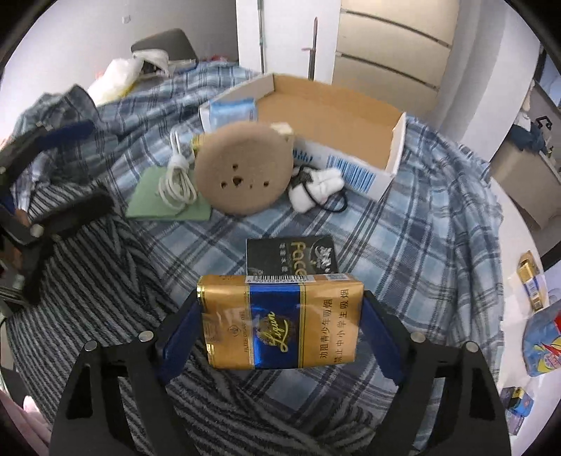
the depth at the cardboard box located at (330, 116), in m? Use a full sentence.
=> The cardboard box located at (330, 116) appears at a camera distance of 0.29 m.
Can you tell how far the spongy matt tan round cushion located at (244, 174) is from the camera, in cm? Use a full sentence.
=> The spongy matt tan round cushion located at (244, 174) appears at a camera distance of 17 cm.
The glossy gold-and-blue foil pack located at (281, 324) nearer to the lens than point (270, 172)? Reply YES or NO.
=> YES
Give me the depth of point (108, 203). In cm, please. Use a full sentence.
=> The z-distance from the camera to point (108, 203) is 9 cm.
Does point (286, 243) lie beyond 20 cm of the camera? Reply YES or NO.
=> NO
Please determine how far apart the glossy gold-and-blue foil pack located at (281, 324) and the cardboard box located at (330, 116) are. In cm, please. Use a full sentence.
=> A string stretched from the glossy gold-and-blue foil pack located at (281, 324) to the cardboard box located at (330, 116) would measure 31 cm.
